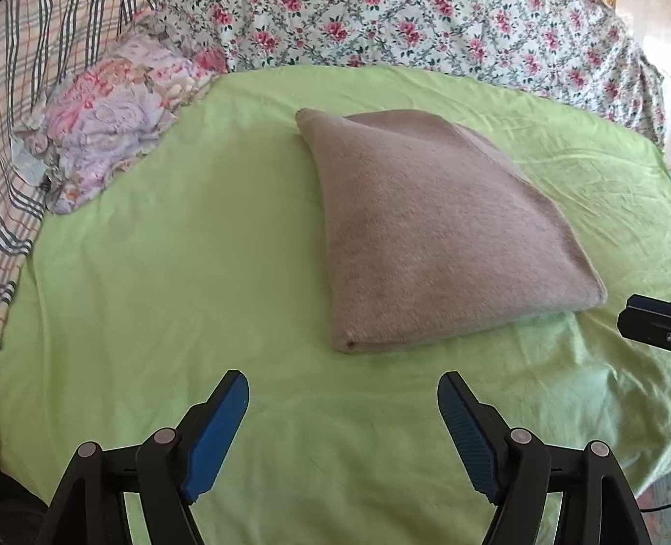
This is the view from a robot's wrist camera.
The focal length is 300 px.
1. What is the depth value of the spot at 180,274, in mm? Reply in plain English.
The spot at 180,274 has a depth from the camera of 229 mm.
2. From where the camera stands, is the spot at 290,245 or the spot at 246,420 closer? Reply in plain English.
In this photo, of the spot at 290,245 and the spot at 246,420, the one closer to the camera is the spot at 246,420.
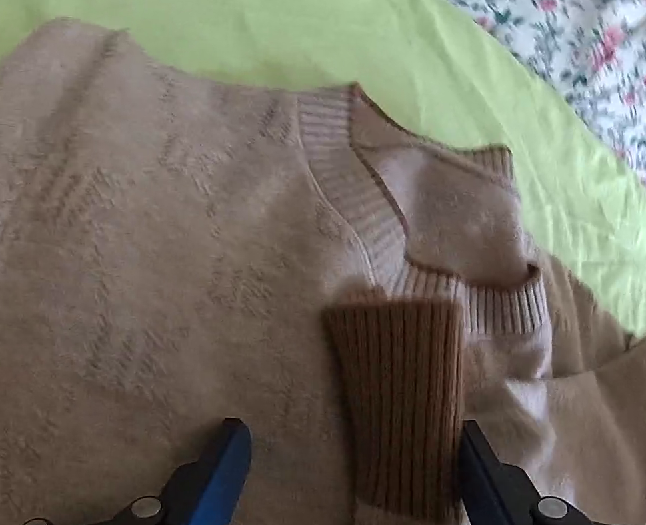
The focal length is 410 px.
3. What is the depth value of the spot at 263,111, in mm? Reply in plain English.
The spot at 263,111 has a depth from the camera of 165 mm.
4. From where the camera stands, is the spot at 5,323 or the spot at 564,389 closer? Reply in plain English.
In this photo, of the spot at 5,323 and the spot at 564,389, the one closer to the camera is the spot at 5,323.
